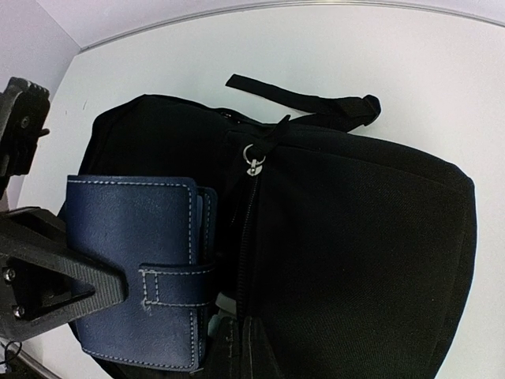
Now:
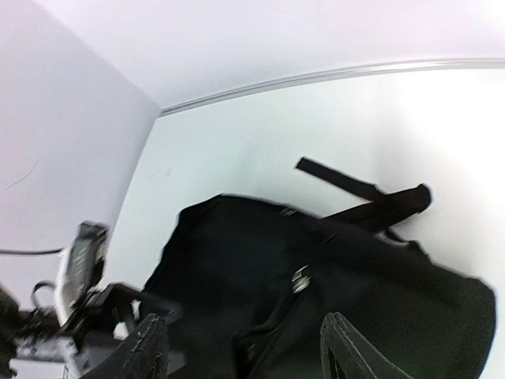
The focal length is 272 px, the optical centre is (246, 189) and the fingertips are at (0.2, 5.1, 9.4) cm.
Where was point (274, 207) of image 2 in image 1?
[210, 109]
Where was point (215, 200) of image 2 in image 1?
[139, 99]
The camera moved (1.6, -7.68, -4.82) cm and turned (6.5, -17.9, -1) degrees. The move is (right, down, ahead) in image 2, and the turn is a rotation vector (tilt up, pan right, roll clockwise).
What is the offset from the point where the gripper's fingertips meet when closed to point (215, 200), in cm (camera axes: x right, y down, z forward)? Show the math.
In image 1: (139, 99)
Lens distortion: too large to triangulate
Depth ≈ 33.9 cm
Right of the camera = (x - centre x) * depth / focal length = (215 - 246) * 33.9 / 272 = -3.9 cm
Down from the camera = (y - centre y) * depth / focal length = (200 - 189) * 33.9 / 272 = 1.4 cm
From the fingertips = (right, down, depth) - fingertips = (-3.9, 1.4, 33.9) - (0.2, 5.1, 9.4) = (-4.1, -3.7, 24.5) cm
Between the fingers? no
